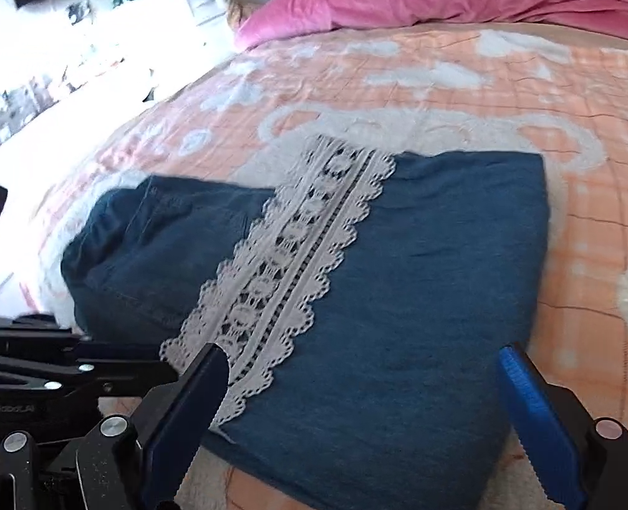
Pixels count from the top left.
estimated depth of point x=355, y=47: 24.7 inches.
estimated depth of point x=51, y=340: 7.0 inches.
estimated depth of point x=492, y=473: 4.6 inches.
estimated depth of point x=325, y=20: 33.1 inches.
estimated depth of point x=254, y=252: 9.1 inches.
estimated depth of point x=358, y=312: 7.3 inches.
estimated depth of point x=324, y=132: 15.3 inches.
